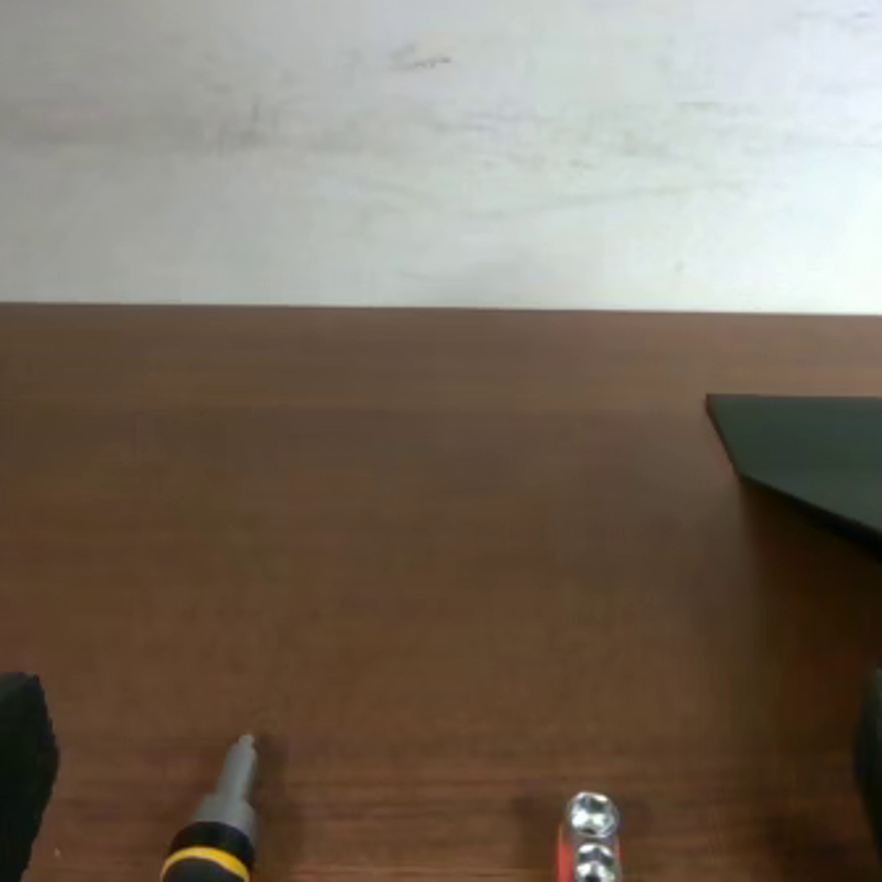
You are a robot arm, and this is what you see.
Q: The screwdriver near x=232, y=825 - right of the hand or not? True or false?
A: False
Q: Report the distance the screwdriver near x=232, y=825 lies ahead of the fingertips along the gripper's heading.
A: Around 9.7 centimeters
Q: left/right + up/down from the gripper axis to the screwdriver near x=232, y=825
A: 6.5 centimeters to the left, then 14.4 centimeters down
